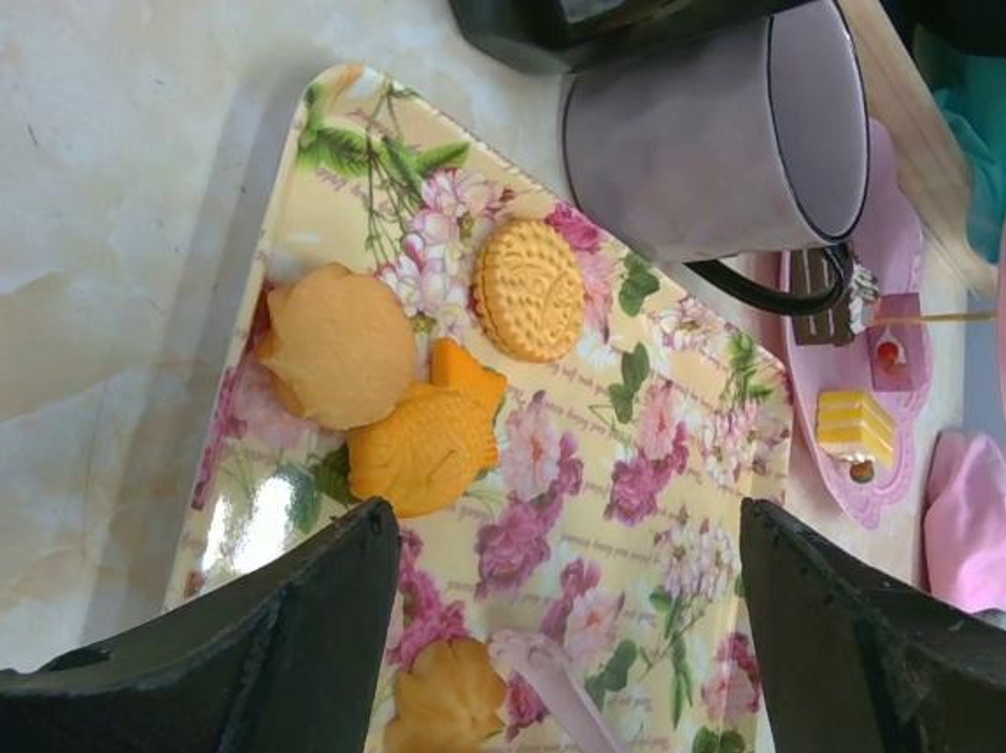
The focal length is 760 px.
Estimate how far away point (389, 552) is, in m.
0.143
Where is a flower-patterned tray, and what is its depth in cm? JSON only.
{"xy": [579, 550], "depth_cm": 28.5}
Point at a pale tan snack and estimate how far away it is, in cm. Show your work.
Position in the image: (526, 272)
Endpoints: (527, 219), (527, 359)
Size in pixels = 359 − 219 = 140 px
Actual size ≈ 4.7 cm
Depth = focal length × actual size ÷ size in pixels = 760 × 4.7 ÷ 140 = 25.5 cm
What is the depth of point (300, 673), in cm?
9.5
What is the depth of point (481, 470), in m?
0.247
